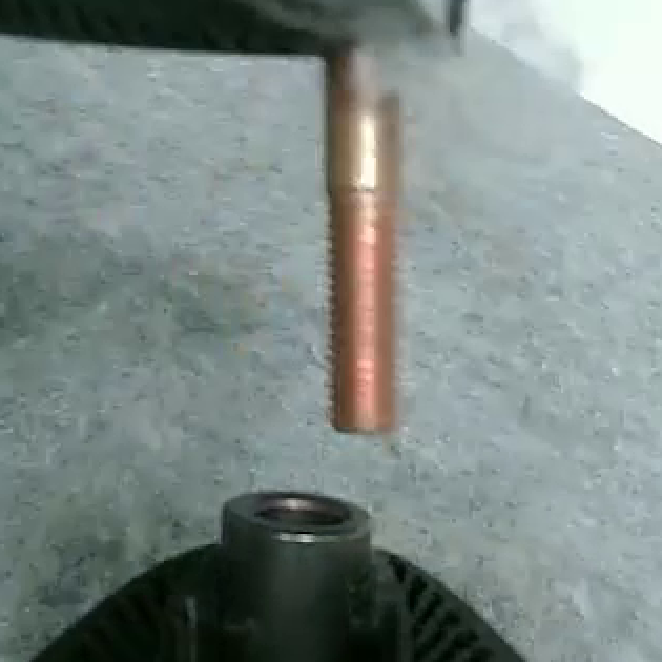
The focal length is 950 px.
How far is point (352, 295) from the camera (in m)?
0.119
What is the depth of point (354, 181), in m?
0.121
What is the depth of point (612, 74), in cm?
49.3
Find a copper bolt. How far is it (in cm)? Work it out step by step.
Location: (360, 110)
Endpoints: (363, 53), (363, 431)
Apparent span = 431 - 53 = 378 px
True span ≈ 4.8 cm
Depth = focal length × true span / apparent span = 950 × 4.8 / 378 = 12.1 cm
